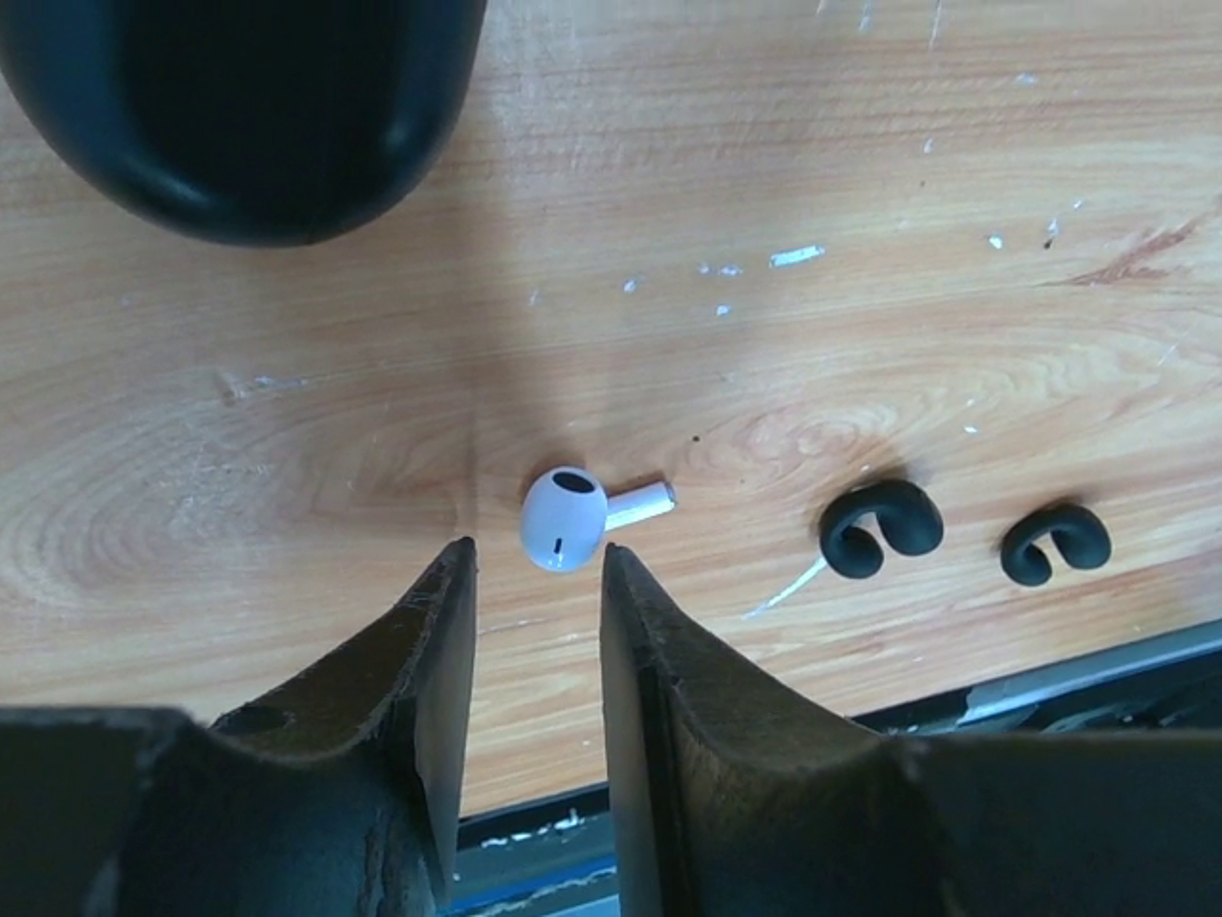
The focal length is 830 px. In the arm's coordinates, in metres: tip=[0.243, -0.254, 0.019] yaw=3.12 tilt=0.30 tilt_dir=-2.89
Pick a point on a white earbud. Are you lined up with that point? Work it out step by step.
White earbud: pixel (568, 516)
Going straight down, the gripper lands at: (536, 557)
Error right in the image ≈ 0.006 m
Error up in the image ≈ 0.008 m
Image right, in the arm's axes = (cos(yaw), sin(yaw)) = (cos(3.12), sin(3.12)) = (-1.000, 0.022)
Image up, in the arm's axes = (-sin(yaw), cos(yaw)) = (-0.022, -1.000)
Move = error right · image right + error up · image up = 0.006 · (-1.000, 0.022) + 0.008 · (-0.022, -1.000) = (-0.006, -0.008) m
Target = tip + move = (0.243, -0.254) + (-0.006, -0.008) = (0.237, -0.262) m
Length of the move = √((-0.006)² + (-0.008)²) = 0.010 m
Lined up (within 0.02 m)? 0.010 < 0.02, so yes
